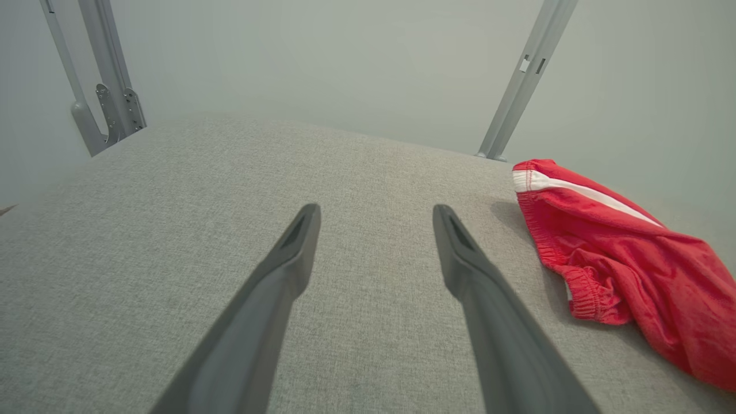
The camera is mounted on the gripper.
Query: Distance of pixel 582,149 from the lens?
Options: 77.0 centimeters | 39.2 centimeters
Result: 77.0 centimeters
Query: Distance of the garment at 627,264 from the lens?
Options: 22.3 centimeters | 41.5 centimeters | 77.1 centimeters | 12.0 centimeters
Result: 22.3 centimeters
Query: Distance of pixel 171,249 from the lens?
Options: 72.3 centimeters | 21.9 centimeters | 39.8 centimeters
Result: 21.9 centimeters
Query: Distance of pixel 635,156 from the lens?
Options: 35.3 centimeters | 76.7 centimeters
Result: 76.7 centimeters
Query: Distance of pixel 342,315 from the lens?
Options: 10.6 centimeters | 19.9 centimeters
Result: 19.9 centimeters
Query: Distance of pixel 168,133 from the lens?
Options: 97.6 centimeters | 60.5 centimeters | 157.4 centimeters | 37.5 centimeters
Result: 37.5 centimeters
